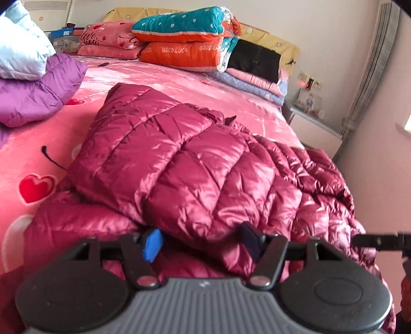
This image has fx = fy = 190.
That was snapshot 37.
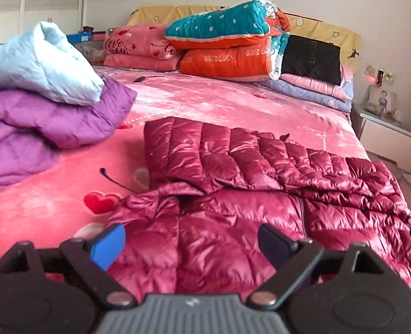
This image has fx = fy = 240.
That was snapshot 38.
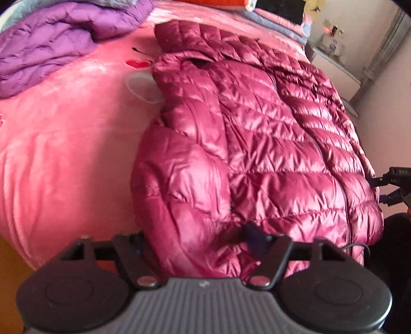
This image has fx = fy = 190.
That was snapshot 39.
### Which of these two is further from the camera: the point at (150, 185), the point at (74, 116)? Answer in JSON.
{"estimate": "point at (74, 116)"}

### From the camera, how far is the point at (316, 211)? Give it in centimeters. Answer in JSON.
{"estimate_cm": 17.8}

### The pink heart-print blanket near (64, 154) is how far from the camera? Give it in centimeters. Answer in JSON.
{"estimate_cm": 16.0}

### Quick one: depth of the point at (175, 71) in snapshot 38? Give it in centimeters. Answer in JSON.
{"estimate_cm": 142.7}

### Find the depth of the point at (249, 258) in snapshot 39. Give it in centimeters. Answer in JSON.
{"estimate_cm": 13.1}

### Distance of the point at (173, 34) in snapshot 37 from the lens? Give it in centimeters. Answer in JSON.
{"estimate_cm": 87.7}

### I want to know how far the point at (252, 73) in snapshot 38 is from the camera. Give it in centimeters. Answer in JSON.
{"estimate_cm": 118.7}

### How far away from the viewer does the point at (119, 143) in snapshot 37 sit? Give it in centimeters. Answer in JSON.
{"estimate_cm": 14.7}

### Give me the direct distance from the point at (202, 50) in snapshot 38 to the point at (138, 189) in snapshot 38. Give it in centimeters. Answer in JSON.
{"estimate_cm": 117.4}

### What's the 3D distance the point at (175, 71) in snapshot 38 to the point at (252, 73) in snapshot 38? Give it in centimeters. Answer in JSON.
{"estimate_cm": 50.2}

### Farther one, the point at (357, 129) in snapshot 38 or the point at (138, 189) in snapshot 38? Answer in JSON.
{"estimate": "point at (357, 129) in snapshot 38"}

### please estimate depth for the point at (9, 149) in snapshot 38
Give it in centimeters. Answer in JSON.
{"estimate_cm": 26.4}

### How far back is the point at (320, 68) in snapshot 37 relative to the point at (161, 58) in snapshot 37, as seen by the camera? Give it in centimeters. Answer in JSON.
{"estimate_cm": 23.7}

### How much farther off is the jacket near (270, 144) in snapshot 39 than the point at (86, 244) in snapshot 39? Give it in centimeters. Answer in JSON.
{"estimate_cm": 13.3}

